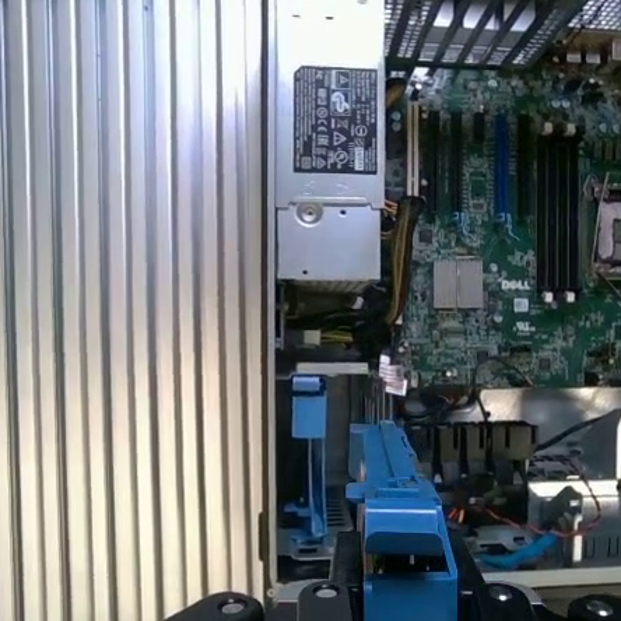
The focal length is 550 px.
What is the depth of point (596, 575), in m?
0.343
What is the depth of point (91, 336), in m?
0.488
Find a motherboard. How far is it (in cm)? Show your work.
Pixel: (560, 267)
Edge pixels: (551, 66), (551, 386)
Span in pixels = 386 − 66 = 320 px
Actual span ≈ 29.1 cm
Distance from the camera = focal length × actual span / span in pixels = 550 × 29.1 / 320 = 50.0 cm
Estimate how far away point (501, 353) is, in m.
0.497
